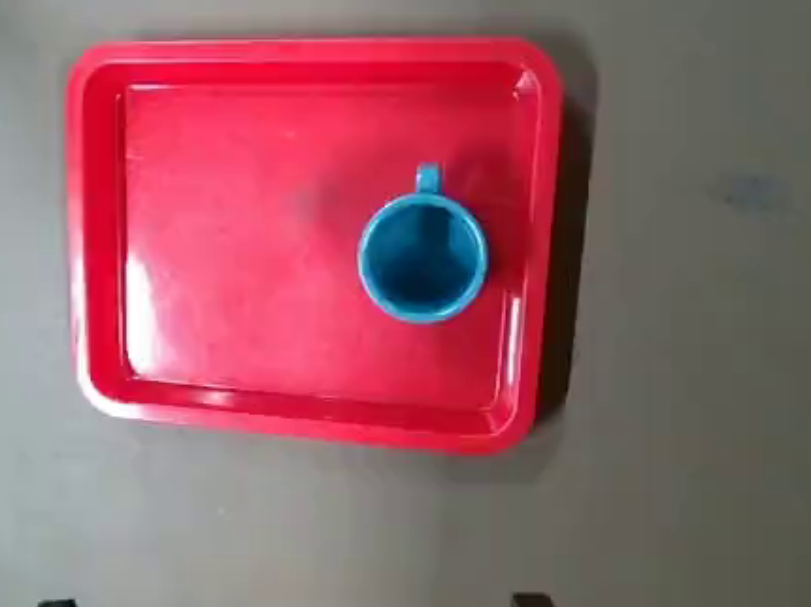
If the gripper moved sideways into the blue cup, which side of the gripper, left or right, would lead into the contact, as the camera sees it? right
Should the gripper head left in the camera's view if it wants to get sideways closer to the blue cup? no
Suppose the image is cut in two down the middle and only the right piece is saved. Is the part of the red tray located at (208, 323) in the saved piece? no
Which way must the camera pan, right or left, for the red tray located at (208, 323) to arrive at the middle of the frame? left
